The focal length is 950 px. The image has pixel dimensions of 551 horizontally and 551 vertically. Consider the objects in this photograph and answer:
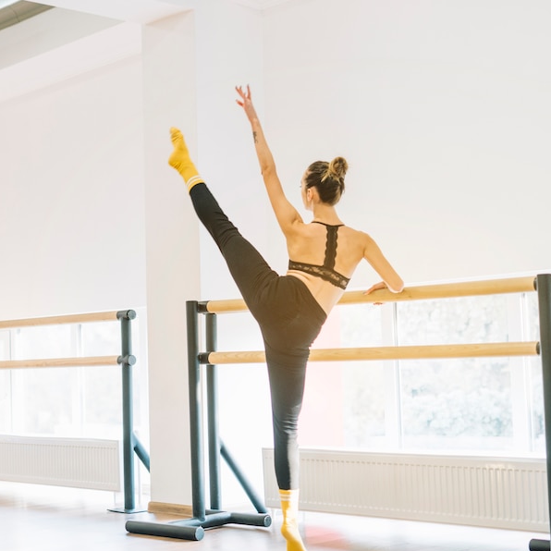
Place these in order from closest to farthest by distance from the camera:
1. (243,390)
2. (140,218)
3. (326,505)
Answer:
(326,505) → (243,390) → (140,218)

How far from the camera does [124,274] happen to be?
604cm

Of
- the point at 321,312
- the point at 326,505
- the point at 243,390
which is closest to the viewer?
the point at 321,312

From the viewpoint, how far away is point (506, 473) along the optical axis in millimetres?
3684

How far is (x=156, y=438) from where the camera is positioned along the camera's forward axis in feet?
16.2

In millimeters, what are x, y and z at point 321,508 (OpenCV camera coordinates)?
(203, 1038, 4246)

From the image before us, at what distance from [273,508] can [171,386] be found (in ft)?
2.82

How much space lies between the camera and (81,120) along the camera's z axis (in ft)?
20.9

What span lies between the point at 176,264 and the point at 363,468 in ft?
4.95

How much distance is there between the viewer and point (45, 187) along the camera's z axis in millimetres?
6652

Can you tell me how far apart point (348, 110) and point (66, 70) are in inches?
91.3

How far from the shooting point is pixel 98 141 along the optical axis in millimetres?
6247

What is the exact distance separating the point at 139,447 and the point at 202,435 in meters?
0.77

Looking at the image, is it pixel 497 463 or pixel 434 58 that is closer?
pixel 497 463

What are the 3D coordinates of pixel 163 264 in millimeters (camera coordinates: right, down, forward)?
(-588, -56, 4999)

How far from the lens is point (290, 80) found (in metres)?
5.11

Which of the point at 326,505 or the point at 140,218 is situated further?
the point at 140,218

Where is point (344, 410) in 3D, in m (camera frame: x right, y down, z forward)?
(0.38, 0.74, 5.23)

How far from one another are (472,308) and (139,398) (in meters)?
2.31

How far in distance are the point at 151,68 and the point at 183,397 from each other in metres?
1.75

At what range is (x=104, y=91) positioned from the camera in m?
6.20

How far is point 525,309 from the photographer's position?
4.51m

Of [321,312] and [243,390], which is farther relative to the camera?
[243,390]
